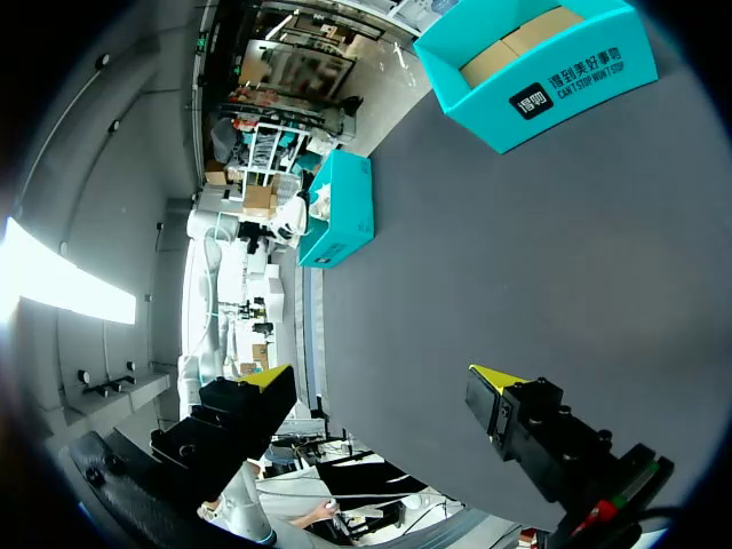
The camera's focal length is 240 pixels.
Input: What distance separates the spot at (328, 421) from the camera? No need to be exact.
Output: That's 1.8 m.
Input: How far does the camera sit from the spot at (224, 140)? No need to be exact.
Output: Approximately 2.4 m.
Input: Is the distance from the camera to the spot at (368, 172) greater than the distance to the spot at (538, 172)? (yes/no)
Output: yes
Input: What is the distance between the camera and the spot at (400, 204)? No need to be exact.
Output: 0.6 m from the camera.
